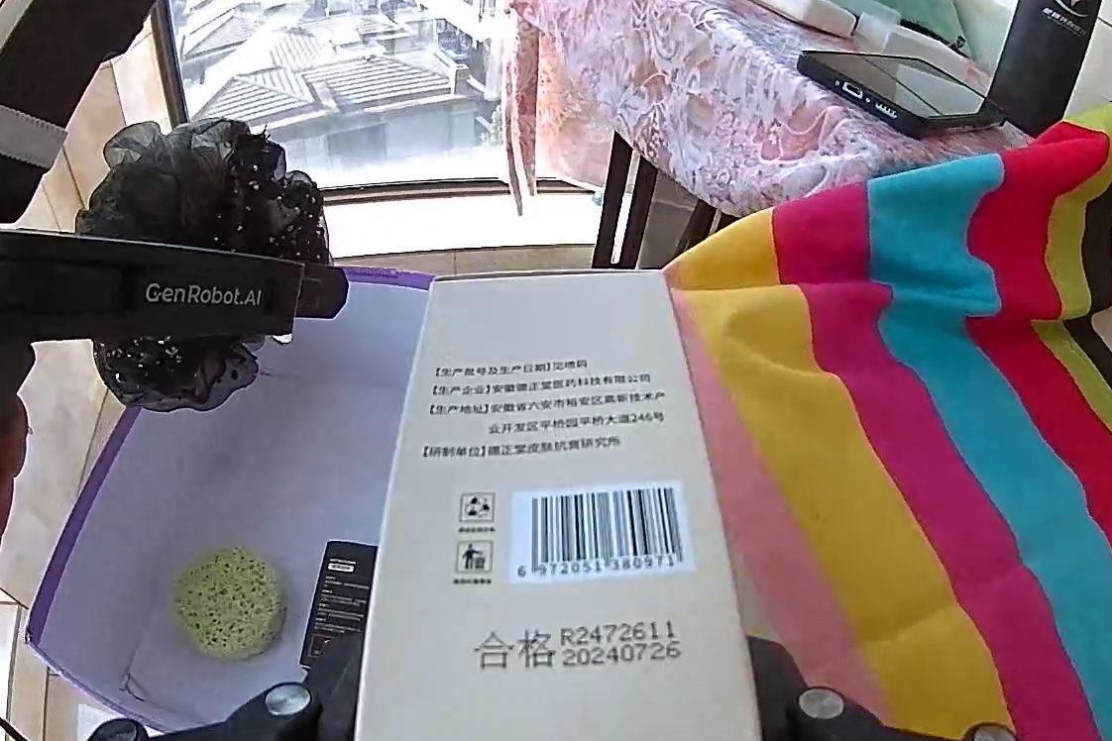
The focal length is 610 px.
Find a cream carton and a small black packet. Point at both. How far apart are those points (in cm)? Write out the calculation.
Cream carton: pixel (557, 531), depth ≈ 9.0 cm
Small black packet: pixel (340, 598), depth ≈ 34.6 cm
Gap across the image ≈ 15.2 cm
Depth gap = 34.6 − 9.0 = 25.6 cm
Straight-line distance = √(gap across the image² + depth gap²) = √(15.2² + 25.6²) = 29.8 cm
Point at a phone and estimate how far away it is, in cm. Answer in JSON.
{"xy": [904, 80], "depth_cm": 25.8}
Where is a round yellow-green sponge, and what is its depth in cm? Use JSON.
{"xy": [227, 603], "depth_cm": 35.5}
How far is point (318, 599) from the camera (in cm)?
34.4
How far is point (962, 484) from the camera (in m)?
0.188
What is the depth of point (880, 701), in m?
0.147
